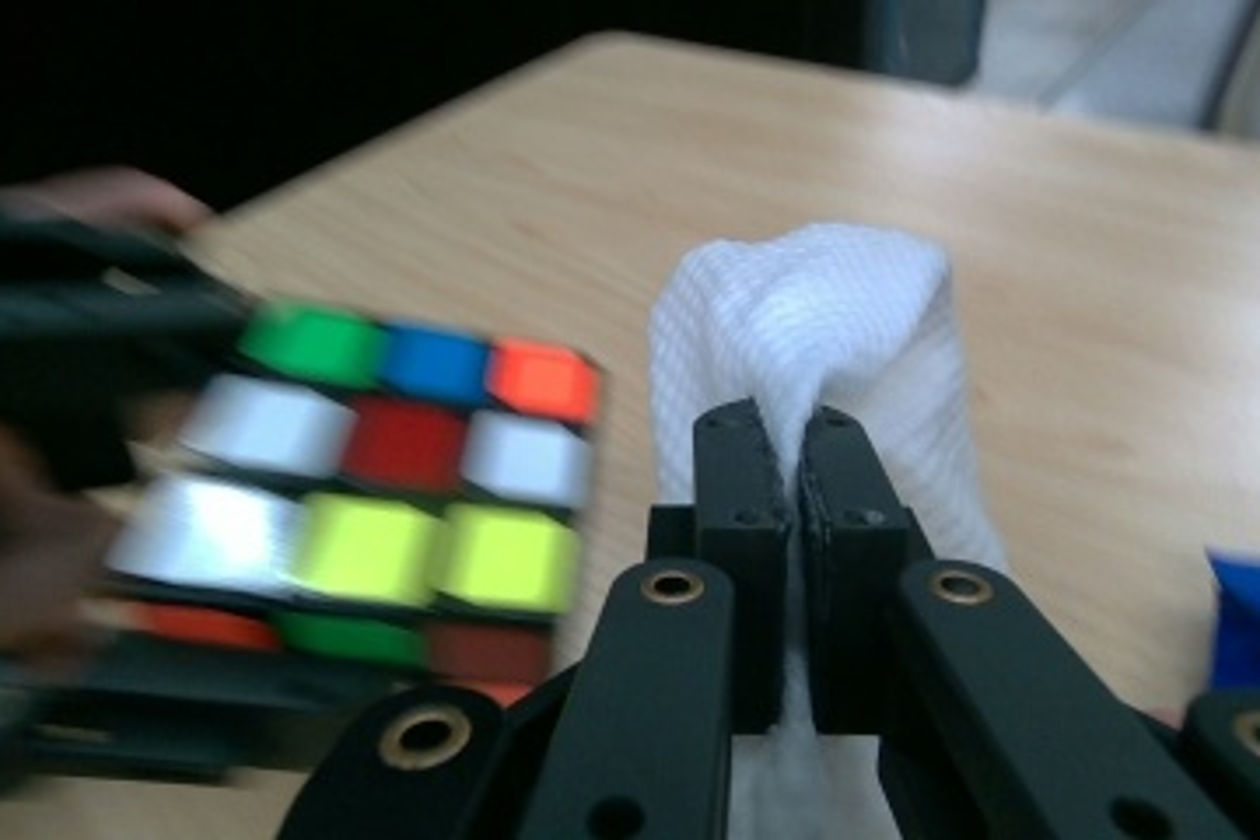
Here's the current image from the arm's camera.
Rotate the picture so its right edge becomes the top. Is the white wipe now above or below the scrambled colour cube seen at (369, 502)?

above

If the scrambled colour cube seen at (369, 502) slid sideways at a constant speed, which way, left or right, would get it out of the photo sooner?

left

